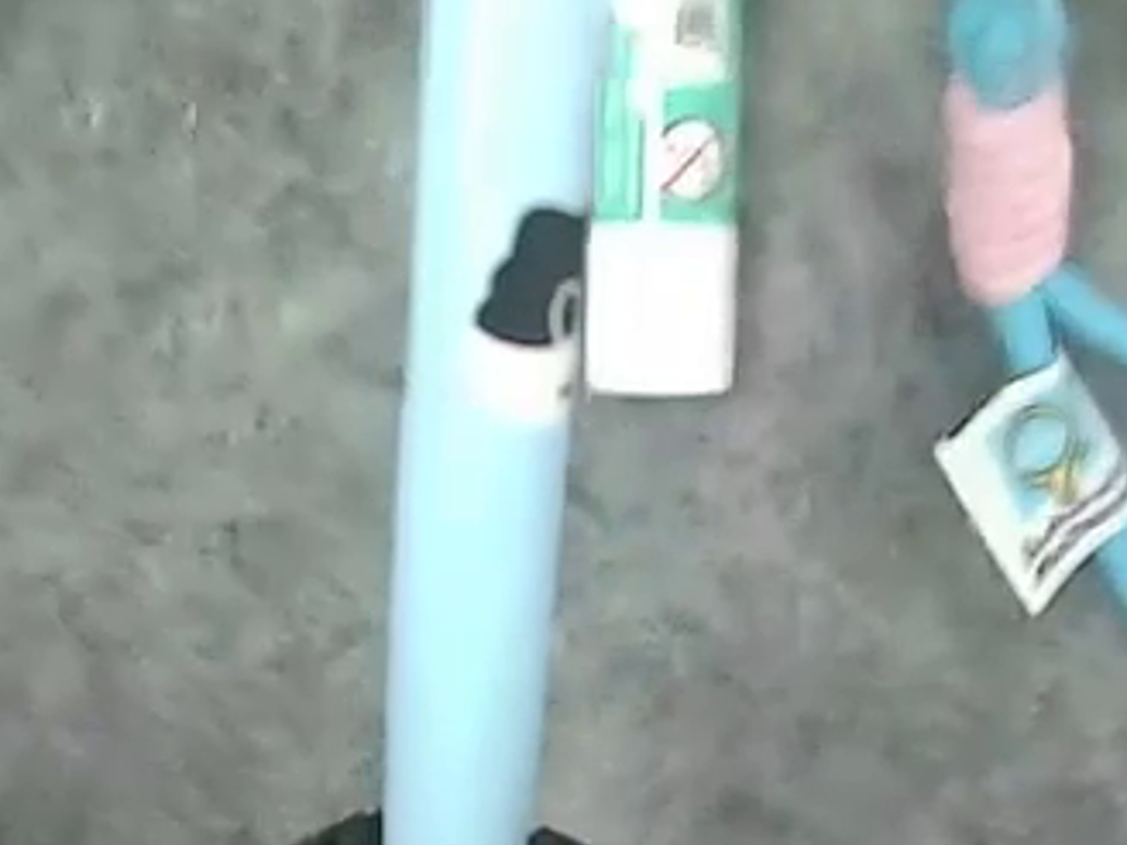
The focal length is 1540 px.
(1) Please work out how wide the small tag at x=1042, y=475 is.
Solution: 2.4 centimeters
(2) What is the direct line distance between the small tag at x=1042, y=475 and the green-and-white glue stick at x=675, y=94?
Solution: 7.7 centimeters
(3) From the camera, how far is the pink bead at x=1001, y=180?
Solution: 20.5 centimeters
